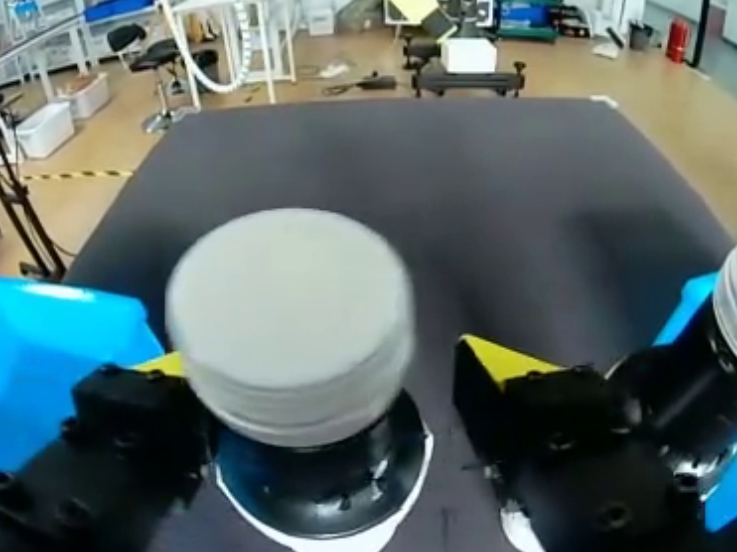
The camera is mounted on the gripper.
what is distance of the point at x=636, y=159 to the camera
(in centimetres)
43.7 centimetres
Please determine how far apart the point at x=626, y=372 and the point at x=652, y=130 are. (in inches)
101.4 inches
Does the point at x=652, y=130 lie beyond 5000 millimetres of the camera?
No
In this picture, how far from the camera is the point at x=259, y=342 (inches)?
2.6 inches
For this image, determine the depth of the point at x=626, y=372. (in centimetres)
11.6 centimetres
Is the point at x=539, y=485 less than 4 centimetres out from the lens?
No
